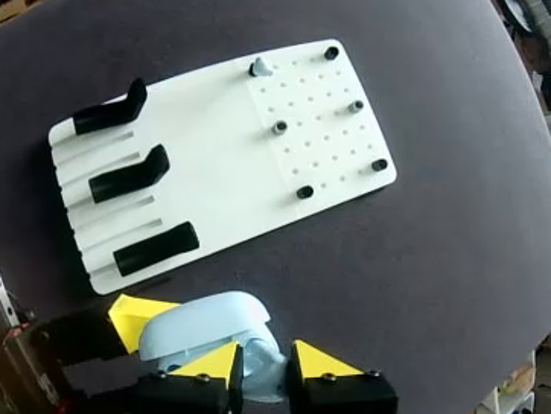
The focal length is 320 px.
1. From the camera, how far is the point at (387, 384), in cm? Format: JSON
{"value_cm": 7.7}
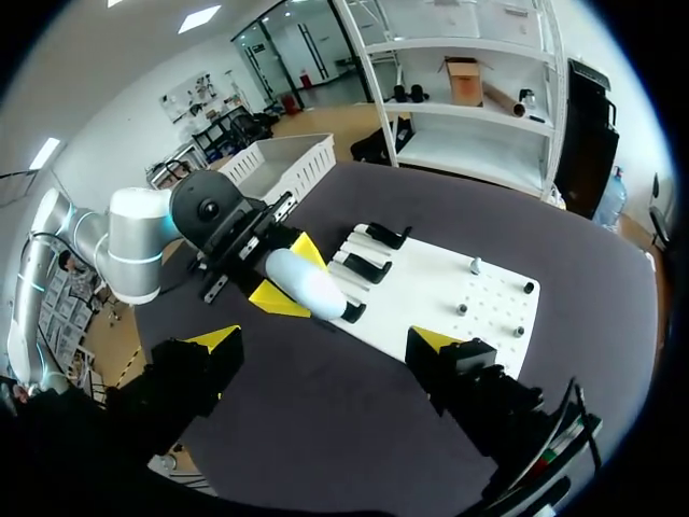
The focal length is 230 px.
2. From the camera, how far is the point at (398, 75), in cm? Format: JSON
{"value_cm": 130.5}
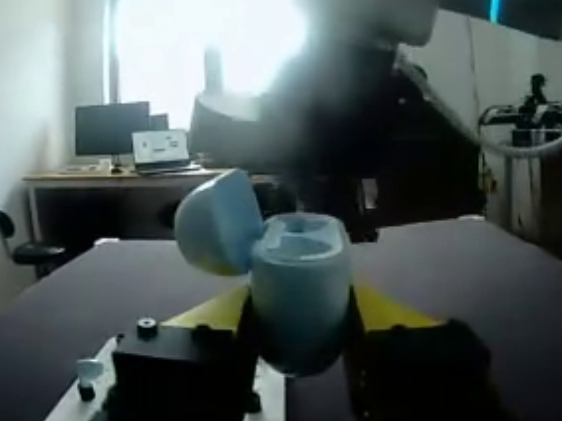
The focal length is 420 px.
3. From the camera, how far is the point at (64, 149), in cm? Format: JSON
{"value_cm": 267.4}
